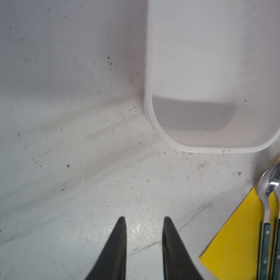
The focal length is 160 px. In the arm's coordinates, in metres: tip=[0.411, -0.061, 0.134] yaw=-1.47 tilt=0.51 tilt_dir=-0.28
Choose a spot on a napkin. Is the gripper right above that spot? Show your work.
Napkin: pixel (240, 239)
Spot straight below the gripper: (126, 177)
Gap right in the image ~ 0.179 m
Gap up in the image ~ -0.102 m
Image right, in the arm's axes = (cos(yaw), sin(yaw)) = (cos(-1.47), sin(-1.47)) = (0.101, -0.995)
Image up, in the arm's axes = (-sin(yaw), cos(yaw)) = (0.995, 0.101)
Move = gap right * image right + gap up * image up = 0.179 * (0.101, -0.995) + (-0.102) * (0.995, 0.101) = (-0.083, -0.188) m
New position = tip + move = (0.411, -0.061) + (-0.083, -0.188) = (0.328, -0.249) m
Length of the move = sqrt((-0.083)**2 + (-0.188)**2) = 0.206 m
Lined up (within 0.02 m)? 0.206 >= 0.02, so no
